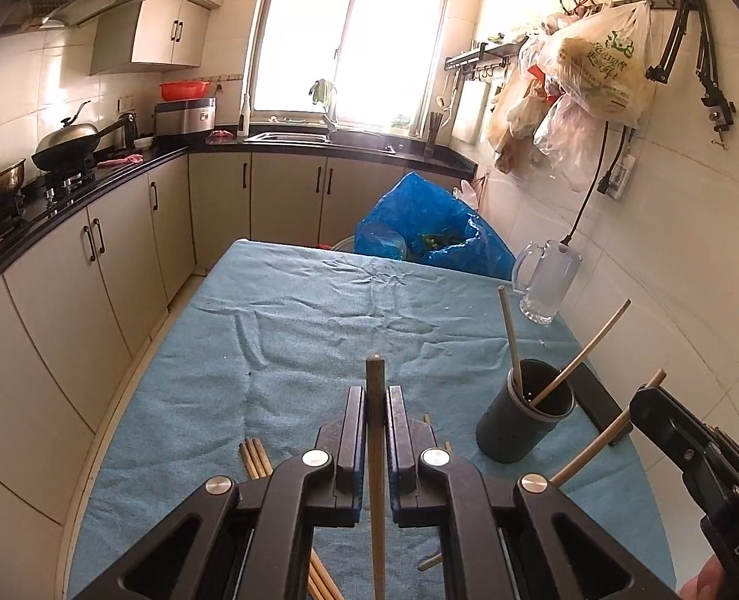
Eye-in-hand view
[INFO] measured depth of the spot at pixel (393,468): 7.3 centimetres
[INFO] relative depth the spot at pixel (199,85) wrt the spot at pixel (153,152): 21.5 centimetres
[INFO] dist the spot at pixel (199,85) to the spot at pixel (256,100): 44.2 centimetres
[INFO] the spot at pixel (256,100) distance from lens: 169.2 centimetres
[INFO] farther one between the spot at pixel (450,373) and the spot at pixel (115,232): The spot at pixel (115,232)
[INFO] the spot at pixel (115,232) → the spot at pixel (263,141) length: 82.6 centimetres
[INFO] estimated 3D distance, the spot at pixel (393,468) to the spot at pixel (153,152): 165.4 centimetres
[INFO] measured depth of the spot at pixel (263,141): 135.2 centimetres
